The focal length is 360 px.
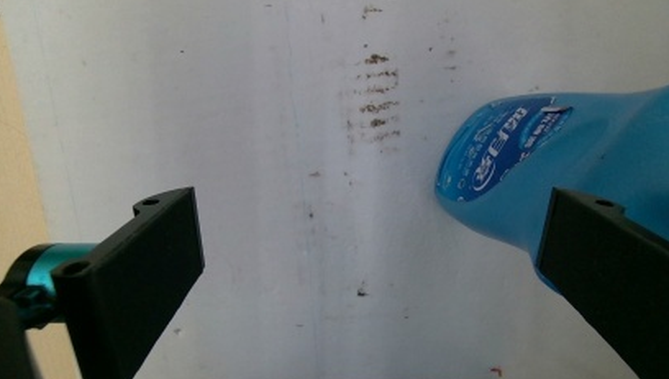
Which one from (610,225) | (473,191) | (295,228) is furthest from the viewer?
(295,228)

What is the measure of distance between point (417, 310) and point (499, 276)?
0.07m

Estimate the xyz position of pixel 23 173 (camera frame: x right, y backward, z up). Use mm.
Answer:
(-251, -288, 13)

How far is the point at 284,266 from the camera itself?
28.3 centimetres

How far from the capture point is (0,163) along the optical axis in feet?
0.95

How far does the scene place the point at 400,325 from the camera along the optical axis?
29.2 cm

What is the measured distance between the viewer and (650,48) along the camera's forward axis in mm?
256

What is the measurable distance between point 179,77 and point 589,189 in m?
0.26

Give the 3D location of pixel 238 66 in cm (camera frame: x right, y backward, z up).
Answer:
(-7.0, -25.9, 8.9)

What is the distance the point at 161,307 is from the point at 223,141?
0.20 m

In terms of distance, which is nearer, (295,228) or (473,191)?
(473,191)

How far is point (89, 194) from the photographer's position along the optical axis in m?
0.27

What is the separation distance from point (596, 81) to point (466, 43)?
0.10 m

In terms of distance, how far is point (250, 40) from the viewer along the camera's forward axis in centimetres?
25.6

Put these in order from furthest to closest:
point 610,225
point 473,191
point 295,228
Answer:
1. point 295,228
2. point 473,191
3. point 610,225

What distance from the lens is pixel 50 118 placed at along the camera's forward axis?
265 mm

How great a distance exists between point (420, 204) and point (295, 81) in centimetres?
13.2

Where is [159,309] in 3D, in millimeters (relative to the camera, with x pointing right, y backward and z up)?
(-39, -80, -27)

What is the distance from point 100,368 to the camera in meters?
0.06

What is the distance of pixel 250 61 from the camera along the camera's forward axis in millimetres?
258

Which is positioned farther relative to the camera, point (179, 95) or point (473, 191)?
point (179, 95)

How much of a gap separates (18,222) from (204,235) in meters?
0.16

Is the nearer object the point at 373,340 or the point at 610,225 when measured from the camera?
the point at 610,225
